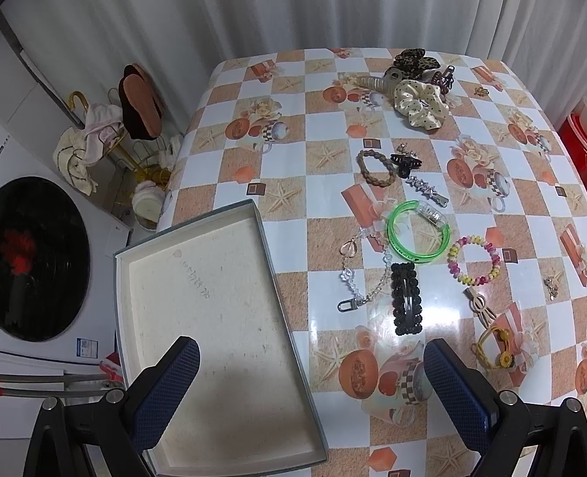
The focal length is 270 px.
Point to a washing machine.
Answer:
(28, 261)

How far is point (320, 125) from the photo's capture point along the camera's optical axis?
0.395 metres

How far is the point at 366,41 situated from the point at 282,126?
506 millimetres

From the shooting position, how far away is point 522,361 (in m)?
0.211

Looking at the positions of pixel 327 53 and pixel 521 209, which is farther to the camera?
pixel 327 53

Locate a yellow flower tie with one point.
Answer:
(497, 341)

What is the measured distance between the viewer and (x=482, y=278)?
25.9 centimetres

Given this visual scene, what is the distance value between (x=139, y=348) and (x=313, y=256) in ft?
0.840

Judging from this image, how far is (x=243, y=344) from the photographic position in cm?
27.3

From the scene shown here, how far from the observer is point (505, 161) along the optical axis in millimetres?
323

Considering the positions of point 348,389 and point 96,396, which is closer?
point 348,389

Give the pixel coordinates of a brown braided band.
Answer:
(376, 167)

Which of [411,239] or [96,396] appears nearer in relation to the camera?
[411,239]

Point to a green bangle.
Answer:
[418, 238]

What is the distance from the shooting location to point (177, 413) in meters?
0.249

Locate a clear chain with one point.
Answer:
[362, 276]

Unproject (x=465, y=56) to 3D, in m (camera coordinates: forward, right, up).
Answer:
(0.455, 0.416, 0.474)

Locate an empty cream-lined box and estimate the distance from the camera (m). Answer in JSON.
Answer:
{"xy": [220, 339], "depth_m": 0.278}

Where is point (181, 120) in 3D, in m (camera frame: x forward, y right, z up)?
(0.888, -0.427, 0.455)

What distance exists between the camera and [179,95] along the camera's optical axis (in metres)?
0.761

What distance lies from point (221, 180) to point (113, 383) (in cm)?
77.4

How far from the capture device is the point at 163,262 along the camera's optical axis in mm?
330

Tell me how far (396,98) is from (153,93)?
2.612 feet
